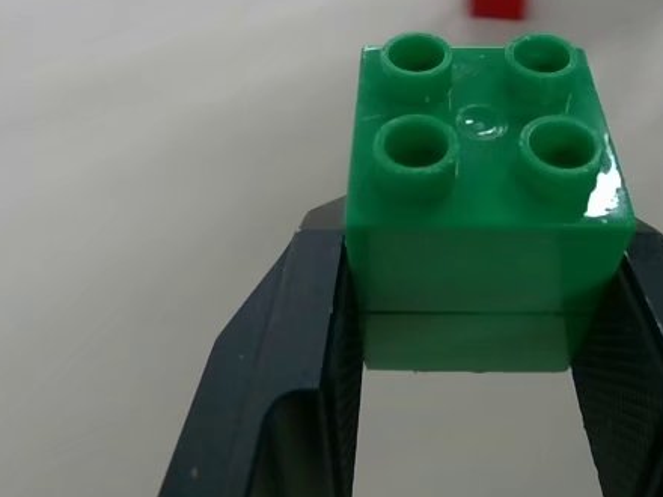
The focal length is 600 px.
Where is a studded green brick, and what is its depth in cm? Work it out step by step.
Position in the image: (482, 172)
Endpoints: (350, 173), (620, 173)
Span in pixels = 620 - 350 = 270 px
Physical span: about 3.3 cm
Depth = focal length * physical span / span in pixels = 600 * 3.3 / 270 = 7.3 cm
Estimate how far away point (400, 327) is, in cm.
8.3
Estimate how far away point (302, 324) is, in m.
0.06
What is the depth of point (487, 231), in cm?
6.8
